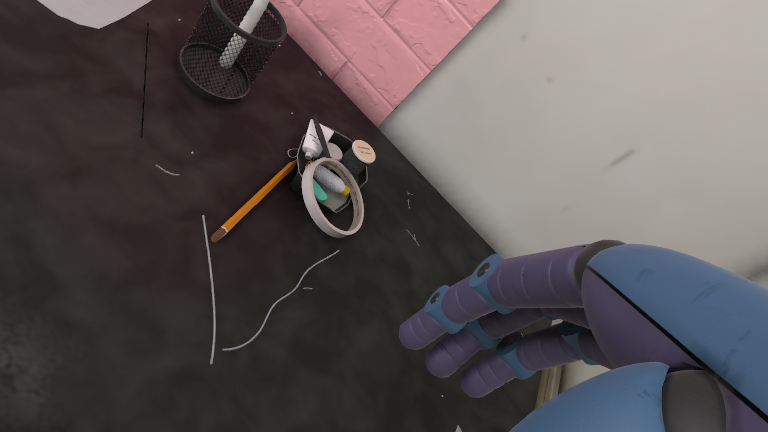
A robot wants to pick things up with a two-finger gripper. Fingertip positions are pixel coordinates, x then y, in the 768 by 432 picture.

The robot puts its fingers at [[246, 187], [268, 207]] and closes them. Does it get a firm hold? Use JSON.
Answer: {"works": true}

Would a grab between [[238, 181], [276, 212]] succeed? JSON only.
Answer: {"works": true}

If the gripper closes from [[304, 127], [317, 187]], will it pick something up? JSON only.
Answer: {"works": true}

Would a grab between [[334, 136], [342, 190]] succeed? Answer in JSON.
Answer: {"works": true}

